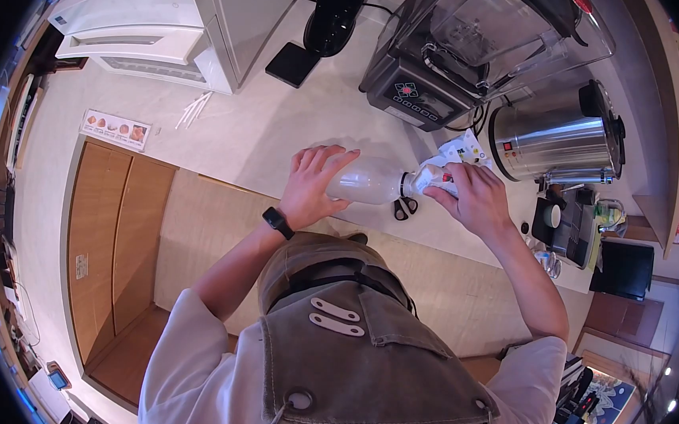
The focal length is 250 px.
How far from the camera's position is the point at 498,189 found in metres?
0.30

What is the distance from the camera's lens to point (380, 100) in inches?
18.59

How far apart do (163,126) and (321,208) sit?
0.44 meters

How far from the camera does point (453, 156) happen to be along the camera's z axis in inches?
18.88

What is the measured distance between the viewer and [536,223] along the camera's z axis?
27.64 inches

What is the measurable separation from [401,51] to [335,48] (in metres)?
0.25

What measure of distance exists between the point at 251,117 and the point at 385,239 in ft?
4.00

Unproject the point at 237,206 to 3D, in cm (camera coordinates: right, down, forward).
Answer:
(-58.6, -3.2, 132.9)

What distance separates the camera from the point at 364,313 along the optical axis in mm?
300

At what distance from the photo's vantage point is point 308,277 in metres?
0.42

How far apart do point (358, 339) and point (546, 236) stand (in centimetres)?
92.3

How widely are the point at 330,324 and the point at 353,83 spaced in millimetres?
524

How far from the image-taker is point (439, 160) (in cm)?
50.2

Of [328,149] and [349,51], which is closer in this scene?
[328,149]

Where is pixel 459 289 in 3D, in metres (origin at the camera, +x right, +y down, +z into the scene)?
(0.947, 0.619, 1.711)

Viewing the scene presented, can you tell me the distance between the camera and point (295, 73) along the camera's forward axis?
0.54 metres

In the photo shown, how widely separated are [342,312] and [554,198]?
2.061 ft

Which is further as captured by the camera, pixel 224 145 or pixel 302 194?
pixel 224 145

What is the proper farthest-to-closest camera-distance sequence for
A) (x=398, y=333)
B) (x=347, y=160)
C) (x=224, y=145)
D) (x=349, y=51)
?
(x=349, y=51), (x=224, y=145), (x=347, y=160), (x=398, y=333)

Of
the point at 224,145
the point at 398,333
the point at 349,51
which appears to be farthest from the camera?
the point at 349,51

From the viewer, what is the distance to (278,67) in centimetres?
52.1

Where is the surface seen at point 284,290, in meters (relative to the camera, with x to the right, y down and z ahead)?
(-0.098, 0.138, 0.409)
